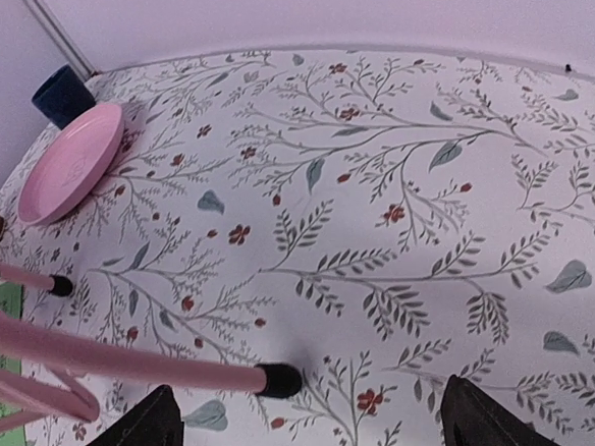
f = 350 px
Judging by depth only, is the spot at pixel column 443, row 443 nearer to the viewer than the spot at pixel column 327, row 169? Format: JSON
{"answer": true}
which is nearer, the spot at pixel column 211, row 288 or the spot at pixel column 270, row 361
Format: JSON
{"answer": "spot at pixel column 270, row 361"}
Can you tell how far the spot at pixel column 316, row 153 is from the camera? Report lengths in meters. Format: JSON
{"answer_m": 0.263}
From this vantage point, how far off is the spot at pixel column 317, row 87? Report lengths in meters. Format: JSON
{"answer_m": 0.312}
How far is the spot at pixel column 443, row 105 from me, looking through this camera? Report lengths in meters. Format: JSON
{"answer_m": 0.249}
